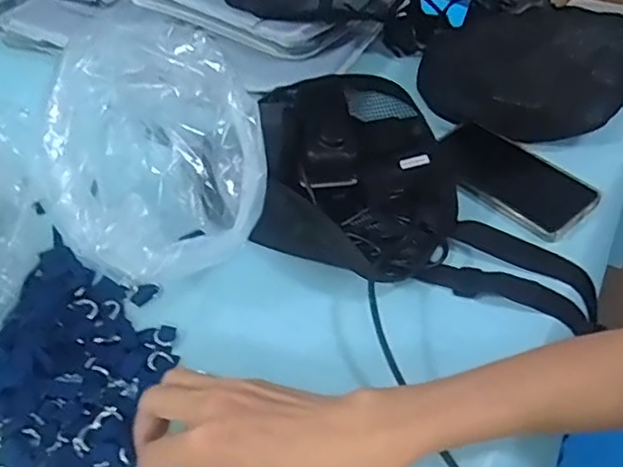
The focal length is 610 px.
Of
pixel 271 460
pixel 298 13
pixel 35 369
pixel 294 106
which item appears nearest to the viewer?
pixel 271 460

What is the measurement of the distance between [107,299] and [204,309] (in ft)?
0.273

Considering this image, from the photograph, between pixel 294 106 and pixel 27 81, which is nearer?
pixel 294 106

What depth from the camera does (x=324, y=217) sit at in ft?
1.658

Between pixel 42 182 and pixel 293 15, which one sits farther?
pixel 293 15

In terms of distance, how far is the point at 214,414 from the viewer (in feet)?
1.167

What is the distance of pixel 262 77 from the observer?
740mm

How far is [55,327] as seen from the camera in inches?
19.32

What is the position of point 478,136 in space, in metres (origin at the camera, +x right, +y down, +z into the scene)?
(0.178, -0.104, 0.639)

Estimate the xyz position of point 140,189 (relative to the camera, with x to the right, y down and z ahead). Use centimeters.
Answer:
(-15.1, -3.9, 54.8)

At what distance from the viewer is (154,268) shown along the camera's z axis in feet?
1.537

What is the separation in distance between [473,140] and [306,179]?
218 mm

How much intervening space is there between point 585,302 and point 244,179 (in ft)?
1.007

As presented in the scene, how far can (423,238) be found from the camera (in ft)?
1.746

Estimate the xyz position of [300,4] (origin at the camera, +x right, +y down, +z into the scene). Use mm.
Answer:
(-13, -275, 733)

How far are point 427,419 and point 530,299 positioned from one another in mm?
174

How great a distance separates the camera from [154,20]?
0.813m

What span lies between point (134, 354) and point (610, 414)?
346 mm

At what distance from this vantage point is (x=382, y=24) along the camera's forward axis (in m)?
0.745

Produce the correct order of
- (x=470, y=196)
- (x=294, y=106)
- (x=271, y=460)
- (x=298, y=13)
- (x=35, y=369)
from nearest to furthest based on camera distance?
1. (x=271, y=460)
2. (x=35, y=369)
3. (x=294, y=106)
4. (x=470, y=196)
5. (x=298, y=13)

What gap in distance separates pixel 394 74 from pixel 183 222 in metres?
0.359

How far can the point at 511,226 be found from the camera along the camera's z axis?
1.810 ft
